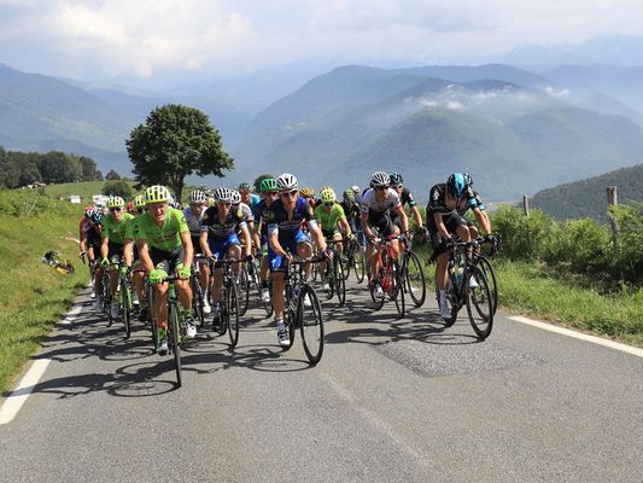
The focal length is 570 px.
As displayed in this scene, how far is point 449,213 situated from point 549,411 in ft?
13.3

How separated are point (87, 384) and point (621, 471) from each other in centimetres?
569

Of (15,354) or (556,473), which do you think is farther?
(15,354)

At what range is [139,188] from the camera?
76.8 meters

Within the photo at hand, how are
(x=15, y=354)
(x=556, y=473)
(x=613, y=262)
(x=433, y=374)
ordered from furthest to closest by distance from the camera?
(x=613, y=262) → (x=15, y=354) → (x=433, y=374) → (x=556, y=473)

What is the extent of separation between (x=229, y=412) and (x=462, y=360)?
2.72 m

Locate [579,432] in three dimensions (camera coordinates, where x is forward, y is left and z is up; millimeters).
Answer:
(4372, -1980, -1467)

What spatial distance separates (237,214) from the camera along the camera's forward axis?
9.33m

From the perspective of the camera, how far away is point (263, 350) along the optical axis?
775cm

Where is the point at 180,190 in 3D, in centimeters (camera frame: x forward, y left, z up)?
(7307, 1828, 664)

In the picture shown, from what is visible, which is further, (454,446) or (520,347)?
(520,347)

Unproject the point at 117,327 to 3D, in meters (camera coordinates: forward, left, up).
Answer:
(10.34, 3.74, -1.58)

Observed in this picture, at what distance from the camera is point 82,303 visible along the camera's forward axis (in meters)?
14.0

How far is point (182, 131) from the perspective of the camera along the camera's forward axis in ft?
228

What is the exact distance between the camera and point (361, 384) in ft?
19.6

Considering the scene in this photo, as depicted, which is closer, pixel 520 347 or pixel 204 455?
pixel 204 455

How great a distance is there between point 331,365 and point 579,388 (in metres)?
2.72

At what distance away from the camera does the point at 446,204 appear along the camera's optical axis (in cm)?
839

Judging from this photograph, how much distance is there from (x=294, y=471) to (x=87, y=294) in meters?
13.8

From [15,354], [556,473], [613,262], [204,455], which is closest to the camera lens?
[556,473]

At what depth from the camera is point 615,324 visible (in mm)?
7354

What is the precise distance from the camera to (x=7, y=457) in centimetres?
475

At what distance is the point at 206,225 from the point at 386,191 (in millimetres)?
3029
